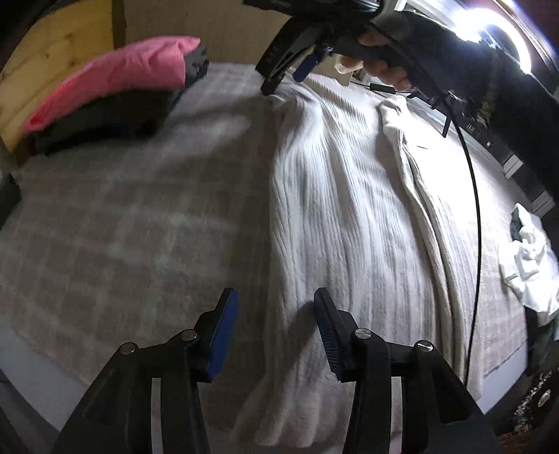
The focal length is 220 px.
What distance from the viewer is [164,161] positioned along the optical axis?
7.75 inches

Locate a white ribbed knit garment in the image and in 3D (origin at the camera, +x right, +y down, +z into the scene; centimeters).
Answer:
(349, 210), at (6.3, -2.2, 18.2)

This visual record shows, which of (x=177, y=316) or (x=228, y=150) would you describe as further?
(x=228, y=150)

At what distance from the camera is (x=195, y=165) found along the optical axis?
7.89 inches

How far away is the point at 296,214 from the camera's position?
16.9 cm

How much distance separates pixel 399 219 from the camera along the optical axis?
197 millimetres

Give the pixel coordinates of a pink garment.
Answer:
[115,80]

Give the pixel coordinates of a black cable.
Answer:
[479,227]

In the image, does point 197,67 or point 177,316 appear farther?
point 197,67

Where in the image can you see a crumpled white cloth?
(527,265)

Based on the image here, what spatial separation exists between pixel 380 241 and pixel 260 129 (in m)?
0.19

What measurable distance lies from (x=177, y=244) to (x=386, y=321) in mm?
179

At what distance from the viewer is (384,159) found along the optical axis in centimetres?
24.4

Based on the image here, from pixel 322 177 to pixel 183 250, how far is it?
0.14m

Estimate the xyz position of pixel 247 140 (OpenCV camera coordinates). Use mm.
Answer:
(-36, -110, 232)

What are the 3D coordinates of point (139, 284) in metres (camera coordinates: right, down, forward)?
(-0.109, 0.038, 0.140)

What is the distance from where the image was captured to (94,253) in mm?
141

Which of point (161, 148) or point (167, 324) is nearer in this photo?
point (167, 324)

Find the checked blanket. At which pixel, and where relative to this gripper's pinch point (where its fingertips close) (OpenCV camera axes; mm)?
(122,227), offset (-140, -42, 26)

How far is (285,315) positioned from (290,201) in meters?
0.09

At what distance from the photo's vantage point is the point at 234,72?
340mm

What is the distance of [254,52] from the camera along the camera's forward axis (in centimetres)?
34.9
